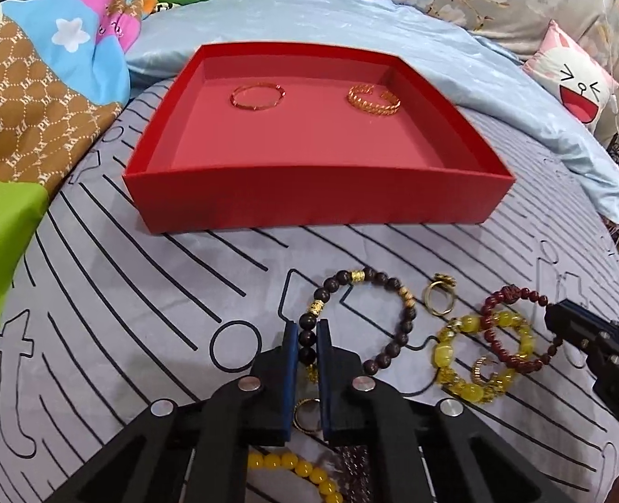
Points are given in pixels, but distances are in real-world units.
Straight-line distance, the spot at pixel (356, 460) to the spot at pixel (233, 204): 0.139 m.
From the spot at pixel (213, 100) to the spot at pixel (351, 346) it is 0.261 m.
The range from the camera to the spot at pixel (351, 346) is 0.135 m.
